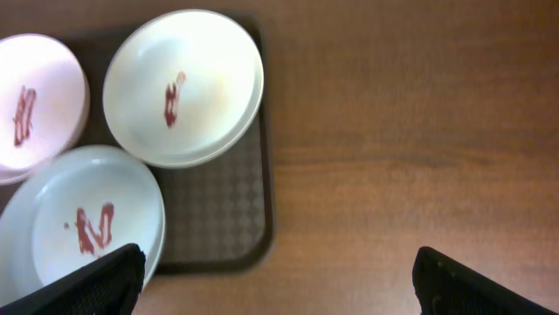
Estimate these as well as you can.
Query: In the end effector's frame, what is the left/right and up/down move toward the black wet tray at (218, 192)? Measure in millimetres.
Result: 64 millimetres to the left, 93 millimetres down.
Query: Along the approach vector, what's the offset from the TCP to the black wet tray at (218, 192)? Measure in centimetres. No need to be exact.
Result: 19 centimetres.
